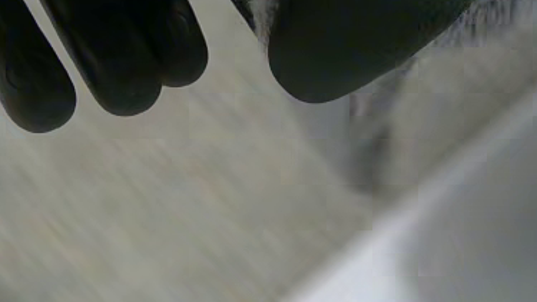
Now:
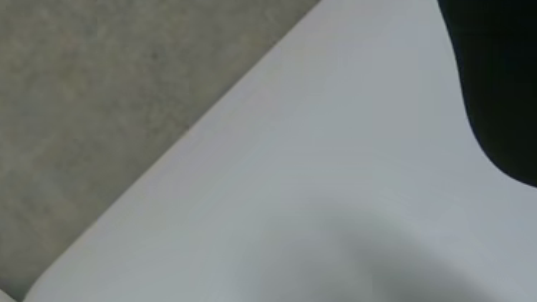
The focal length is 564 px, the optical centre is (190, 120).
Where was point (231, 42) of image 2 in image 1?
[400, 154]
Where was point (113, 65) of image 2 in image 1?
[262, 170]
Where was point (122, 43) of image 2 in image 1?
[274, 146]
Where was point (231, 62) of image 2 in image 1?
[399, 177]
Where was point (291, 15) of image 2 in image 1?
[474, 127]
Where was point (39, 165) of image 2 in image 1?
[164, 280]
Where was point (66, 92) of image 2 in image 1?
[205, 197]
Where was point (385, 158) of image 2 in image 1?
out of view
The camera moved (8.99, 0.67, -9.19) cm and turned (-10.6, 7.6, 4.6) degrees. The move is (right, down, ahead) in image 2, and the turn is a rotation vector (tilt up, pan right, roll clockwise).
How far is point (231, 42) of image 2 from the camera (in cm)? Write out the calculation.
Same point in image 1: (400, 154)
Lens distortion: small
With the camera's turn undone = (400, 154) rotated by (10.6, -7.6, -4.6) degrees = (317, 36)
Shift in x = 317 - 231 = 86 px
Pixels from centre = 317 - 190 = 127 px
Depth = (focal length × move right - pixels from centre × move ahead) / shift = (564 × 8.99 - 127 × (-9.19)) / 86 = (5070.36 - (-1167.13)) / 86 = 6237.49 / 86 = 72.5 cm
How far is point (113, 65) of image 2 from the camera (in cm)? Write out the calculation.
Same point in image 1: (262, 170)
Lens distortion: small
With the camera's turn undone = (262, 170) rotated by (10.6, -7.6, -4.6) degrees = (186, 62)
Shift in x = 186 - 113 = 73 px
Pixels from centre = 186 - 190 = -4 px
Depth = (focal length × move right - pixels from centre × move ahead) / shift = (564 × 8.99 - (-4) × (-9.19)) / 73 = (5070.36 - 36.76) / 73 = 5033.6 / 73 = 69.0 cm
